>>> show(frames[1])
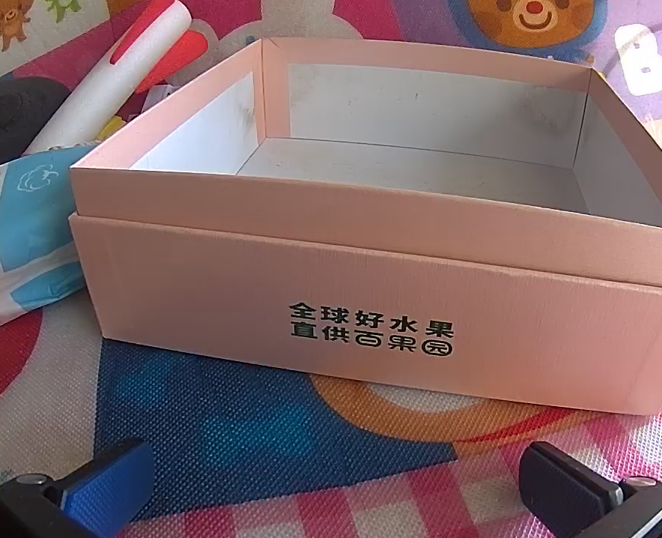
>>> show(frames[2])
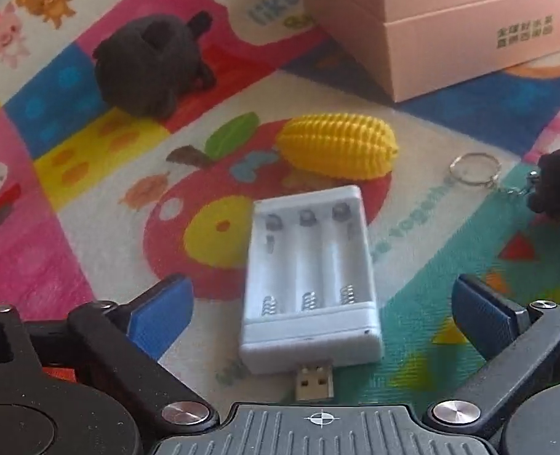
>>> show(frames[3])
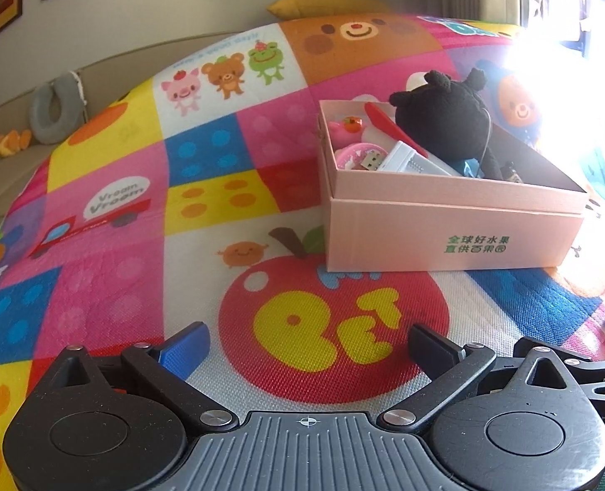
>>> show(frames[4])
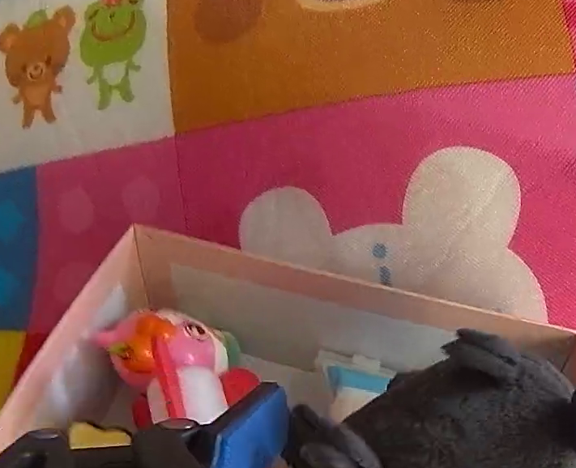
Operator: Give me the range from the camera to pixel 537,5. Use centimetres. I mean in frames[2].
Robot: 23.1 cm
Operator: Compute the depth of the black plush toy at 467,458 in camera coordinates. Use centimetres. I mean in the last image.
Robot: 11.4 cm
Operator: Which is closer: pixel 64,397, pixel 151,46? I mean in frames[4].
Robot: pixel 64,397
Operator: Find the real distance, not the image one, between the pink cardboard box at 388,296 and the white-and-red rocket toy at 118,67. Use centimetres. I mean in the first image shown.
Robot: 23.5 cm
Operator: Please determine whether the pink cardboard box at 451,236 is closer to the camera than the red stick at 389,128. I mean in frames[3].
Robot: yep
